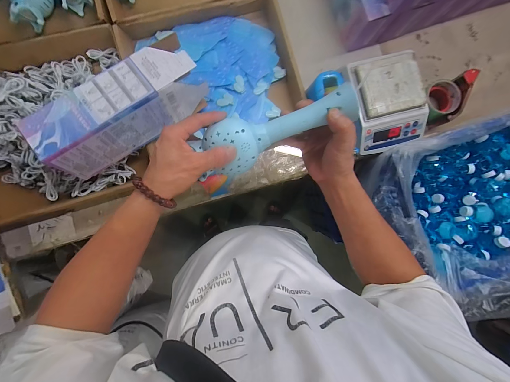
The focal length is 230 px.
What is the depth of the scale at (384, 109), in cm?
56.0
